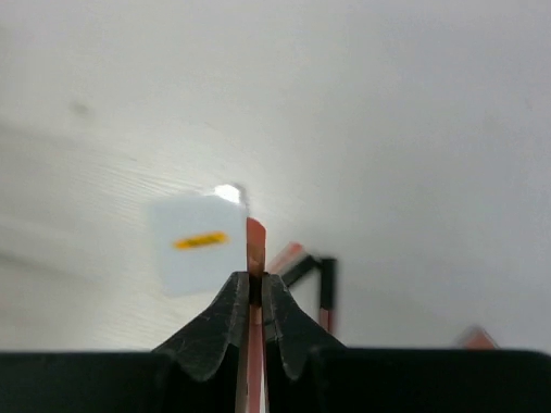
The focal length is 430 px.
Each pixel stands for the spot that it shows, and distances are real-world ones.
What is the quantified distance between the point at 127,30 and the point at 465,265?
1.012 ft

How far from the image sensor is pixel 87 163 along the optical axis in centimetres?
32.2

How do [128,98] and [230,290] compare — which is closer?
[230,290]

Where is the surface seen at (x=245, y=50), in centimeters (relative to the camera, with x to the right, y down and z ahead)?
(-2.3, -11.6, 32.3)

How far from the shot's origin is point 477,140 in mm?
322

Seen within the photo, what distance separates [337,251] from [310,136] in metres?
0.09

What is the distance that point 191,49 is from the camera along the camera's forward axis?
0.32 m

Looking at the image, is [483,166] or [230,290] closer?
[230,290]

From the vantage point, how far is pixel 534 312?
32.0 centimetres

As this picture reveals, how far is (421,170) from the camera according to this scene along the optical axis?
0.32m

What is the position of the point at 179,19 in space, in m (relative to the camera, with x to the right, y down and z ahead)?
(-0.072, -0.141, 0.323)

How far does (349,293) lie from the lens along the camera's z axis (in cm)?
32.0

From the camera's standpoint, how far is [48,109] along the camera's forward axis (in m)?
0.32

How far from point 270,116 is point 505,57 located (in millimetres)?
178

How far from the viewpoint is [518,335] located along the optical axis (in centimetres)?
31.9

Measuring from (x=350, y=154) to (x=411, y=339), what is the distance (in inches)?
5.69

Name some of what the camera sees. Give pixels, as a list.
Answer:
- thin pink pencil [255,246]
